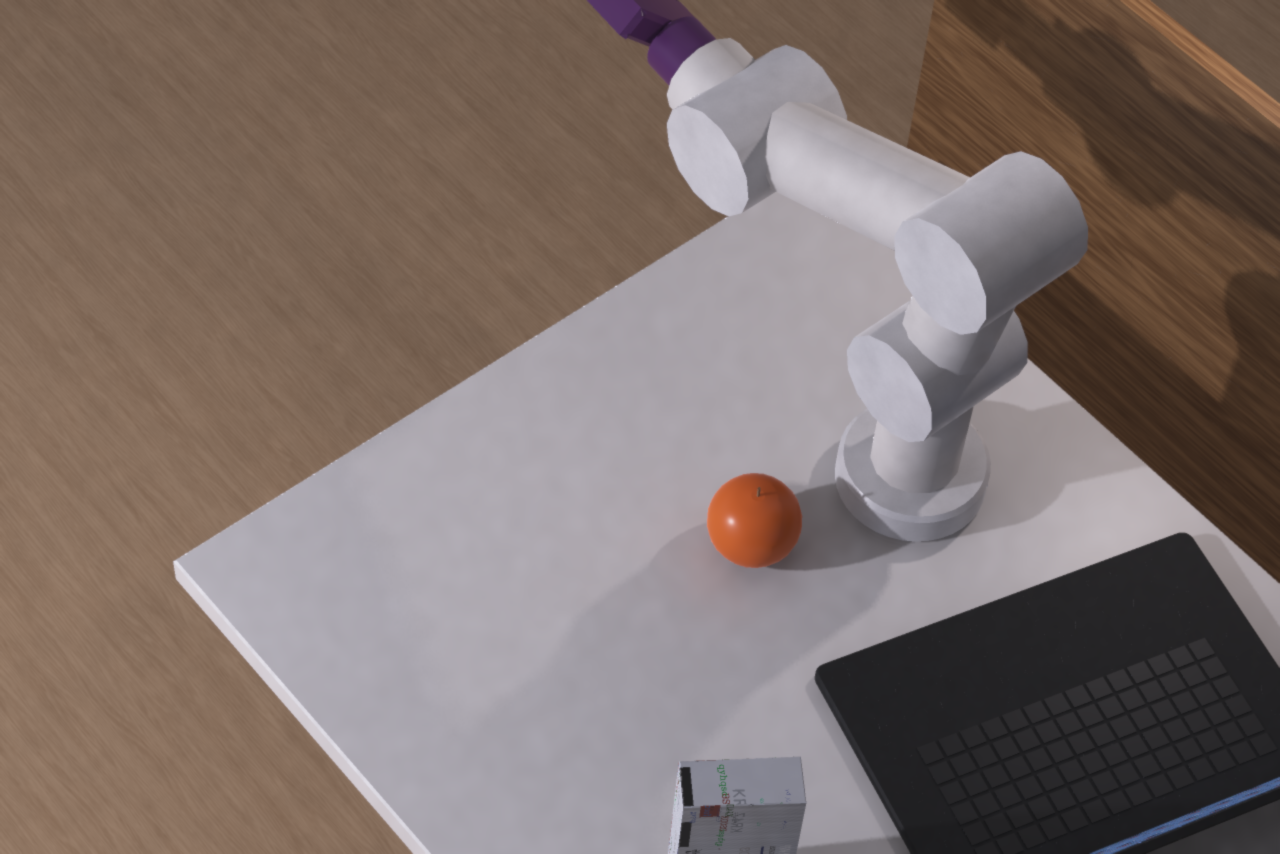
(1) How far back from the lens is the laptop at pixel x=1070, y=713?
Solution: Around 2.21 metres.
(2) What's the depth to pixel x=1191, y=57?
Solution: Around 2.28 metres.
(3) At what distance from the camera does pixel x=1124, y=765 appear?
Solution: Around 2.18 metres.
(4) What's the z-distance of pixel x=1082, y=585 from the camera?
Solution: Around 2.28 metres.
